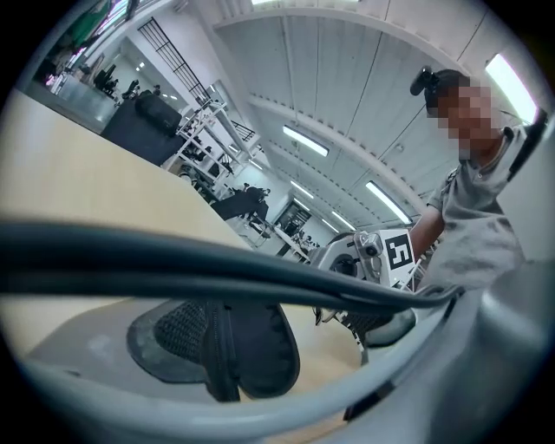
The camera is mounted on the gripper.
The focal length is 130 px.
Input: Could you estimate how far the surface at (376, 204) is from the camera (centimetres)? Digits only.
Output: 300.6
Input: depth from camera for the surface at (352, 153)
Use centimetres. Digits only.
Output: 206.2
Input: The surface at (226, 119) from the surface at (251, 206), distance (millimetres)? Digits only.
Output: 2342
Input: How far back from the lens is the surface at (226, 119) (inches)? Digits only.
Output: 87.7
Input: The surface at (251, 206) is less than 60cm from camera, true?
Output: No
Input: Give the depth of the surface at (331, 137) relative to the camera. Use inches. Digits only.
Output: 82.0
